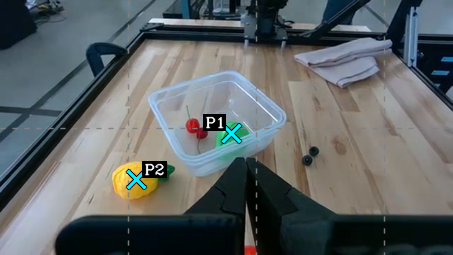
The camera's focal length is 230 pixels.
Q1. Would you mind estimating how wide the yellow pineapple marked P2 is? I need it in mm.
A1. 45 mm

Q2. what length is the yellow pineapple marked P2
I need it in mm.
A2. 72 mm

